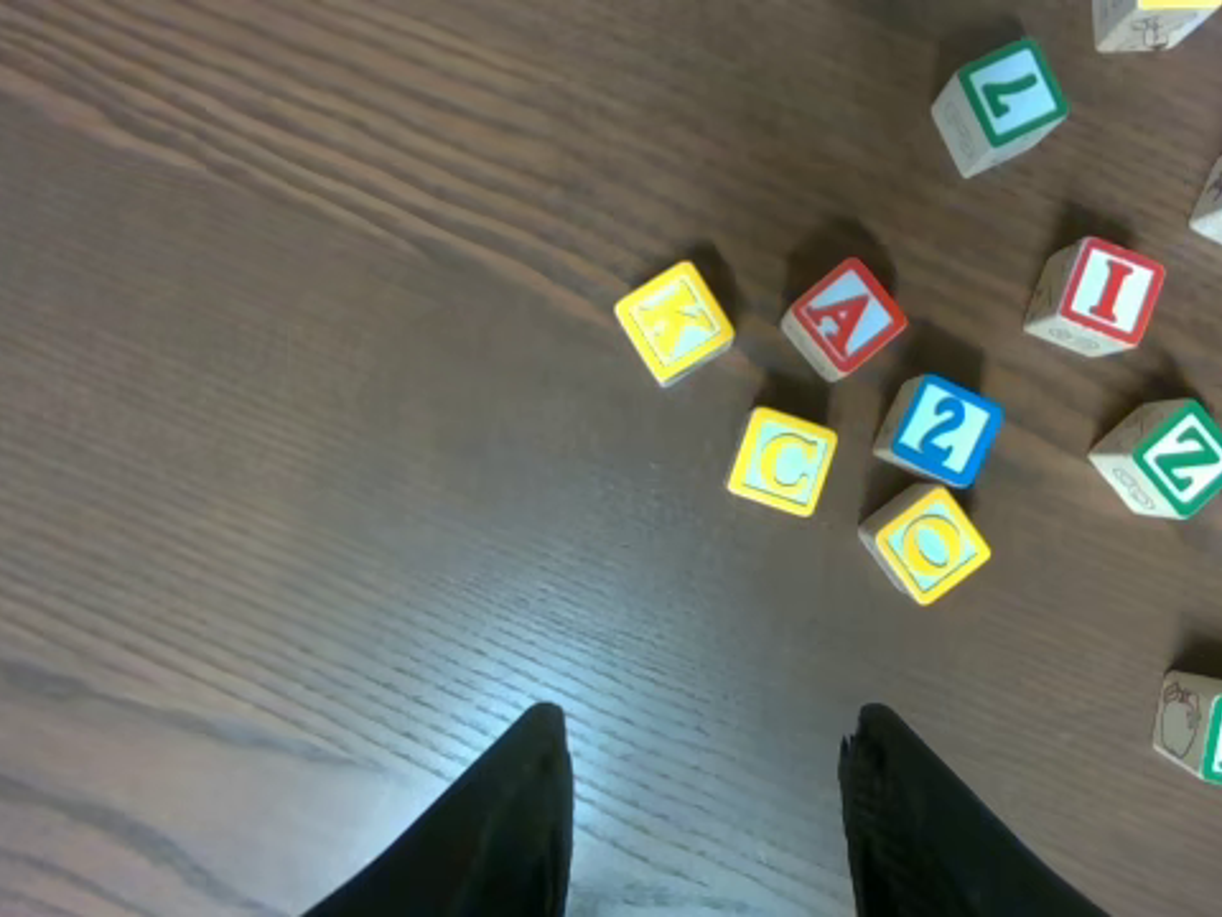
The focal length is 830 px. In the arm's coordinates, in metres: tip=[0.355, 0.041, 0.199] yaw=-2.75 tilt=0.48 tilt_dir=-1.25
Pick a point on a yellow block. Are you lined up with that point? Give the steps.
Yellow block: pixel (670, 314)
Where the gripper would land: (676, 565)
Error right in the picture ≈ -0.003 m
Error up in the picture ≈ 0.085 m
Picture right, in the arm's axes = (cos(yaw), sin(yaw)) = (cos(-2.75), sin(-2.75)) = (-0.924, -0.382)
Picture up, in the arm's axes = (-sin(yaw), cos(yaw)) = (0.382, -0.924)
Move = error right · picture right + error up · picture up = -0.003 · (-0.924, -0.382) + 0.085 · (0.382, -0.924) = (0.035, -0.077) m
New position = tip + move = (0.355, 0.041) + (0.035, -0.077) = (0.390, -0.036) m
Distance to move = √(0.035² + (-0.077)²) = 0.085 m
Lined up (within 0.02 m)? 0.085 ≥ 0.02, so no
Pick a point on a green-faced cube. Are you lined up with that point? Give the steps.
Green-faced cube: pixel (1004, 105)
Where the gripper would land: (676, 565)
Error right in the picture ≈ 0.107 m
Error up in the picture ≈ 0.156 m
Picture right, in the arm's axes = (cos(yaw), sin(yaw)) = (cos(-2.75), sin(-2.75)) = (-0.924, -0.382)
Picture up, in the arm's axes = (-sin(yaw), cos(yaw)) = (0.382, -0.924)
Move = error right · picture right + error up · picture up = 0.107 · (-0.924, -0.382) + 0.156 · (0.382, -0.924) = (-0.039, -0.185) m
New position = tip + move = (0.355, 0.041) + (-0.039, -0.185) = (0.316, -0.144) m
Distance to move = √((-0.039)² + (-0.185)²) = 0.189 m
Lined up (within 0.02 m)? 0.189 ≥ 0.02, so no
